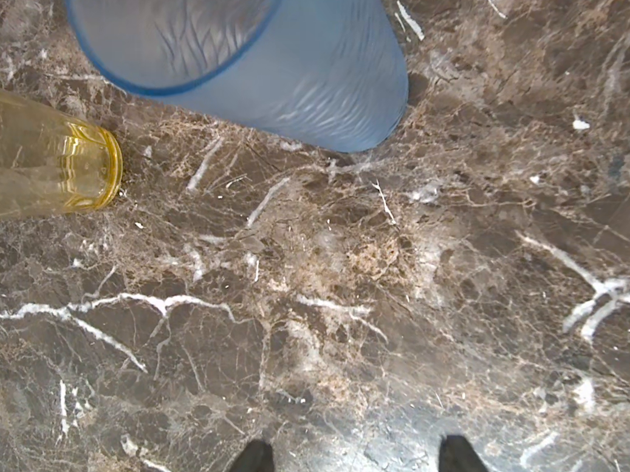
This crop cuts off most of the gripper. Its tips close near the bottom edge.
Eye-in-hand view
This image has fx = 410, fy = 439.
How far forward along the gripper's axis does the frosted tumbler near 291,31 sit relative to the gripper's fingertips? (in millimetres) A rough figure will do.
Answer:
52 millimetres
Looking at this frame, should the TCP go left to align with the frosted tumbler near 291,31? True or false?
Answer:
True
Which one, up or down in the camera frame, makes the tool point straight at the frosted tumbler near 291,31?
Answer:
Up
